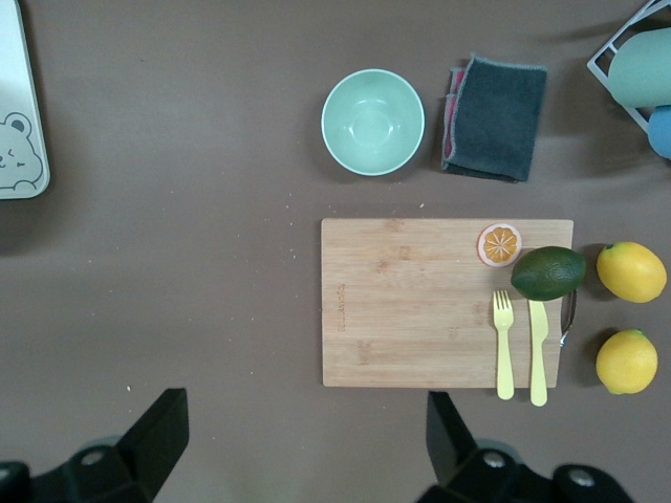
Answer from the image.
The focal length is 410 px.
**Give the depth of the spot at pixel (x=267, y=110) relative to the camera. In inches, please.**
20.6 inches

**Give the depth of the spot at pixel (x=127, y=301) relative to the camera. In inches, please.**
22.7 inches

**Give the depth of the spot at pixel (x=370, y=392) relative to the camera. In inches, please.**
23.1 inches

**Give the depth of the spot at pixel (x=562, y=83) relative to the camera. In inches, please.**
20.0 inches

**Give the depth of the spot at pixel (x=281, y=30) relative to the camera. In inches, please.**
20.0 inches

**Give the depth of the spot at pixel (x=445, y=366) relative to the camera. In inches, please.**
22.2 inches

